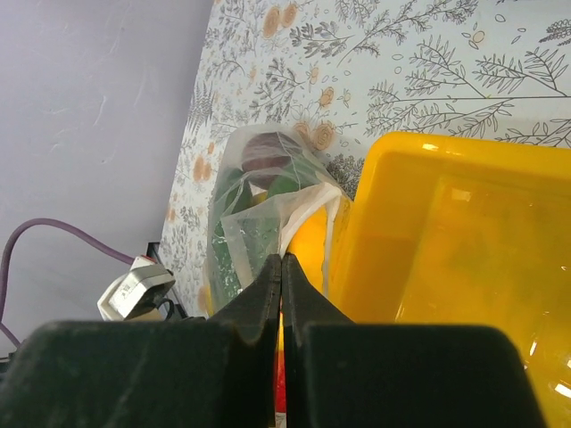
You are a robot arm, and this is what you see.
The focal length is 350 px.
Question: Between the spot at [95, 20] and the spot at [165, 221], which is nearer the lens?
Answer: The spot at [95, 20]

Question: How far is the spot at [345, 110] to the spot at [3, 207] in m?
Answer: 0.633 metres

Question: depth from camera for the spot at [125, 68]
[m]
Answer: 0.621 metres

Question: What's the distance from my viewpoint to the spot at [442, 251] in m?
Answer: 0.230 metres

